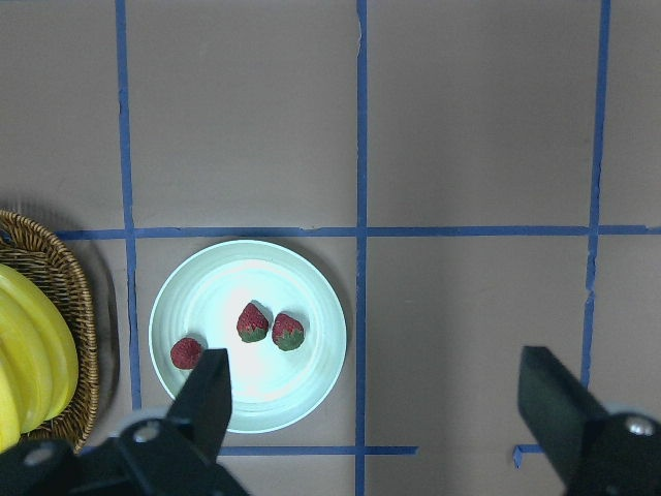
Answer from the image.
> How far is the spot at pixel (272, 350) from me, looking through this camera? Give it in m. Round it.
approx. 0.51 m
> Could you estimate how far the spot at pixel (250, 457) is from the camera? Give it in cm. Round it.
approx. 53 cm
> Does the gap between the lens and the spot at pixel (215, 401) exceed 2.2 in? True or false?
true
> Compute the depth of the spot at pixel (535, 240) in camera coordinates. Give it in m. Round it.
approx. 0.50 m
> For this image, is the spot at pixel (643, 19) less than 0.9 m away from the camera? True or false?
true
